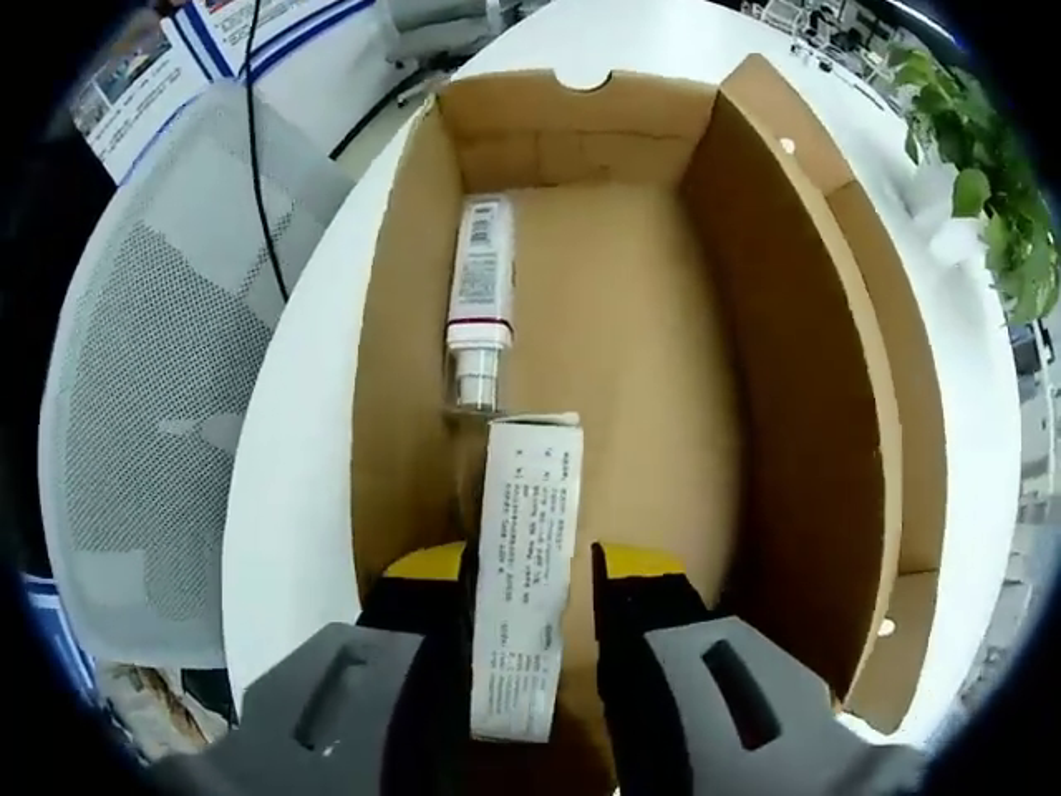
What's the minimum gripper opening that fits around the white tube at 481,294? about 2.7 cm
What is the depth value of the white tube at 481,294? about 14.7 cm
